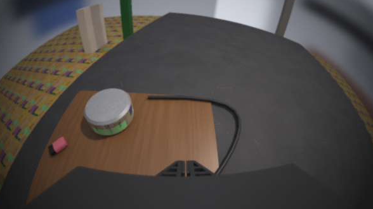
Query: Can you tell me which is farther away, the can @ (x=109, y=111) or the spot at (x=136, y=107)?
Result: The spot at (x=136, y=107).
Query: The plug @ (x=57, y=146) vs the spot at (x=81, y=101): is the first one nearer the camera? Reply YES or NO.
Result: YES.
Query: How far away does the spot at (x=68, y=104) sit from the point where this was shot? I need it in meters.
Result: 0.254 meters.
